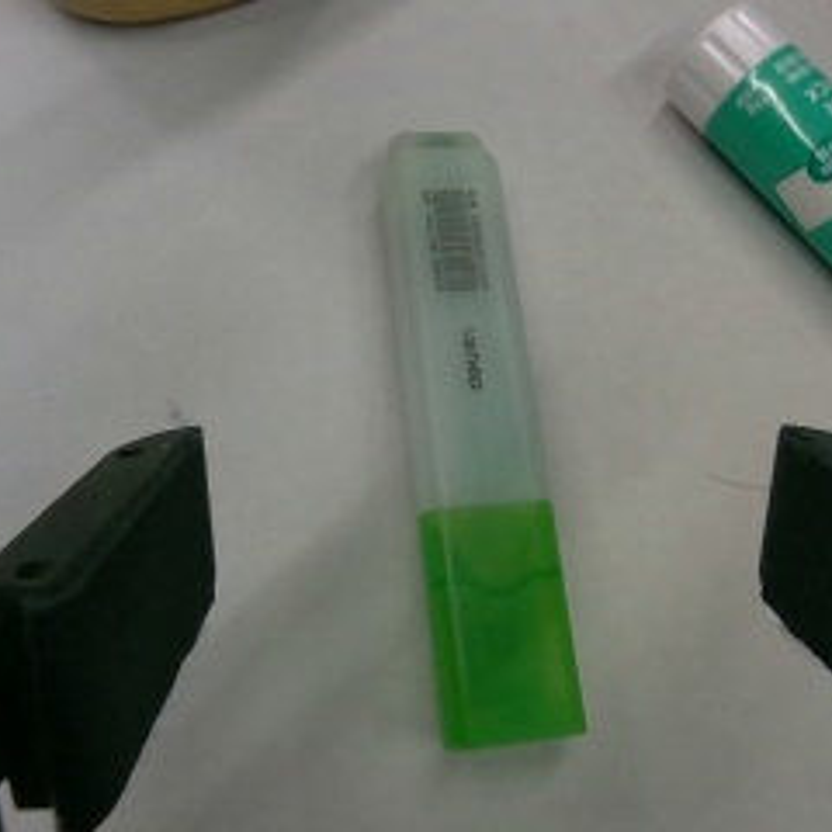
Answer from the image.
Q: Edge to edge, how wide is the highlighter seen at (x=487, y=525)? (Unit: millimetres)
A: 23
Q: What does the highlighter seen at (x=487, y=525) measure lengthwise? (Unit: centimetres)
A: 11.9
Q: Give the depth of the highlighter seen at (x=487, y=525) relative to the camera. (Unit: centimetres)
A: 13.1
